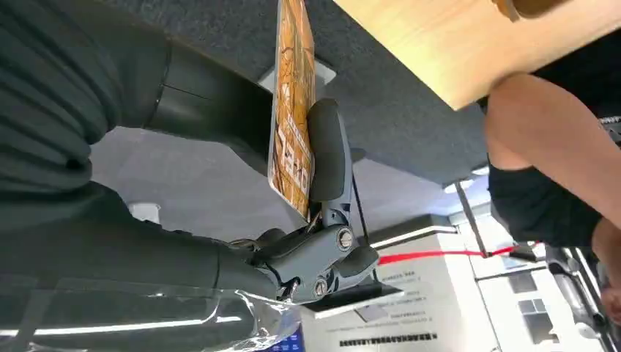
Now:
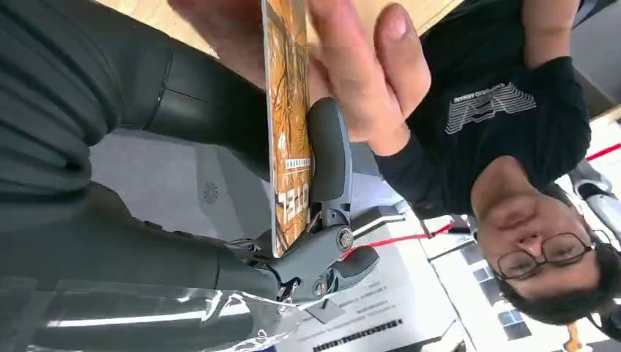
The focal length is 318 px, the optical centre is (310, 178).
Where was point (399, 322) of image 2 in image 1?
[433, 336]
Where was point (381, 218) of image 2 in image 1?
[431, 227]
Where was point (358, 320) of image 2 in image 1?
[390, 324]
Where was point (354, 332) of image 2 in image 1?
[384, 336]
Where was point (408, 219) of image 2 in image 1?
[462, 233]
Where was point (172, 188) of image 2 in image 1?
[239, 164]
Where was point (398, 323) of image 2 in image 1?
[431, 337]
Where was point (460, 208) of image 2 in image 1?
[573, 239]
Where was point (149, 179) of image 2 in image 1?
[221, 152]
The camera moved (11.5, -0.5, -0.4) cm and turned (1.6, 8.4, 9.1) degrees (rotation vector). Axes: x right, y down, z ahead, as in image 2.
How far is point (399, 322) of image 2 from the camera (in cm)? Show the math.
In image 1: (433, 336)
Lens distortion: small
With the camera's turn undone = (433, 336) rotated by (-1.6, -8.4, -9.1) degrees = (406, 322)
Shift in x = 406 - 399 = 7 px, too small to triangulate
Depth ≈ 447.2 cm
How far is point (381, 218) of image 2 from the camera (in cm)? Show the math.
In image 1: (431, 227)
Lens distortion: small
With the camera's turn undone = (431, 227) rotated by (-1.6, -8.4, -9.1) degrees = (387, 218)
Shift in x = 387 - 381 = 6 px, too small to triangulate
Depth ≈ 528.1 cm
